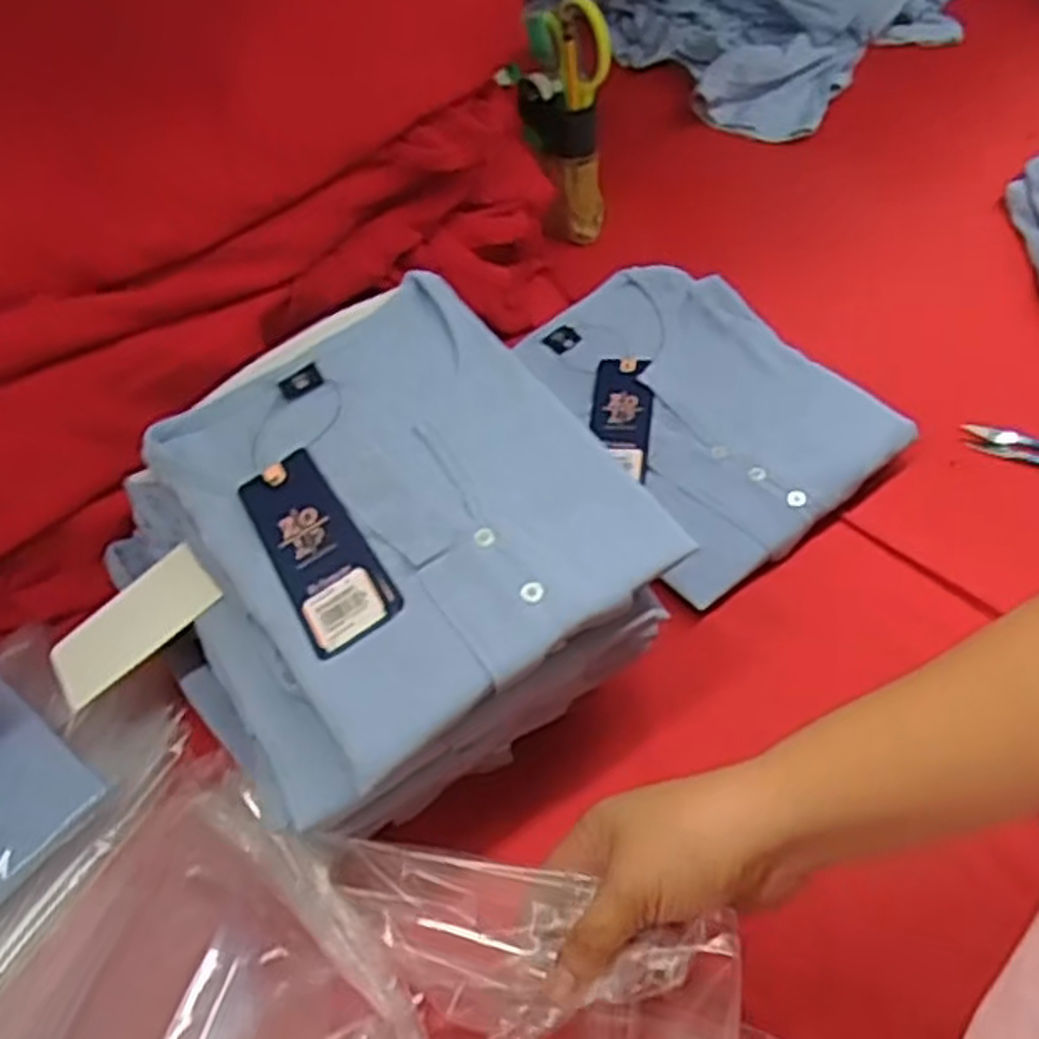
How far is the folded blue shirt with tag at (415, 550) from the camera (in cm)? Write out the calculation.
Endpoints: (211, 669), (598, 441)
Physical span ~ 24.2 cm
Apparent span = sqrt((598 - 211)**2 + (669 - 441)**2) = 449 px
Focal length ~ 960 px
Distance from the camera = focal length * physical span / apparent span = 960 * 24.2 / 449 = 51.7 cm
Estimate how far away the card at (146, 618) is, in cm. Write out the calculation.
Endpoints: (59, 686), (205, 569)
Physical span ~ 10.5 cm
Apparent span = sqrt((205 - 59)**2 + (686 - 569)**2) = 187 px
Distance from the camera = focal length * physical span / apparent span = 960 * 10.5 / 187 = 53.9 cm
